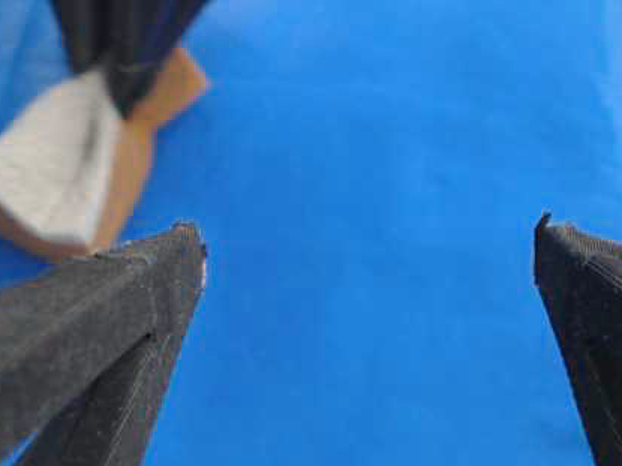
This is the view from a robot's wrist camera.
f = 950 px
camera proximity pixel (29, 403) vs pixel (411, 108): pixel (29, 403)
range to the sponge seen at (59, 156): 330 mm
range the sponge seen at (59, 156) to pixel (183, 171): 61 mm
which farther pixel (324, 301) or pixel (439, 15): pixel (439, 15)
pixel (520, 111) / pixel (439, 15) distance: 60 mm
